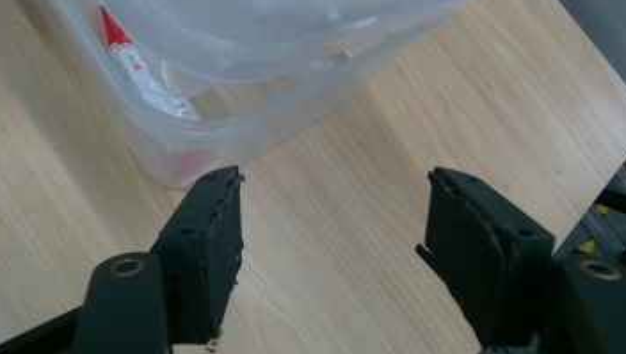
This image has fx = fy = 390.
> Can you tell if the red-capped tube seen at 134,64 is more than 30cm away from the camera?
No
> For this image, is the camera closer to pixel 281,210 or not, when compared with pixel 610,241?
Yes
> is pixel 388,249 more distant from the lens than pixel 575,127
No
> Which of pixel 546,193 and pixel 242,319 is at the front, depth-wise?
pixel 242,319
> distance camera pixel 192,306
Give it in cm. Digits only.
7.3
